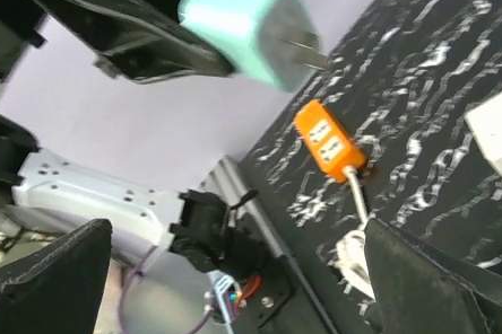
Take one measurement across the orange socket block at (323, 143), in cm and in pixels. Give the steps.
Physical size ≈ 5.4 cm
Edges: (312, 153), (343, 128)
Apparent size = √((343 − 312)² + (153 − 128)²) = 40 px
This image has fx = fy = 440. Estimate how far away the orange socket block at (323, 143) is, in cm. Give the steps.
Depth = focal length × physical size ÷ apparent size = 440 × 5.4 ÷ 40 = 59.4 cm
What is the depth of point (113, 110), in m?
0.804
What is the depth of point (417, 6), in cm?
66.3
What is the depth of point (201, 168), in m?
0.908
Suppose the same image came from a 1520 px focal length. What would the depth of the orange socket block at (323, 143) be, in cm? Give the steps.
Depth = focal length × physical size ÷ apparent size = 1520 × 5.4 ÷ 40 = 205.2 cm
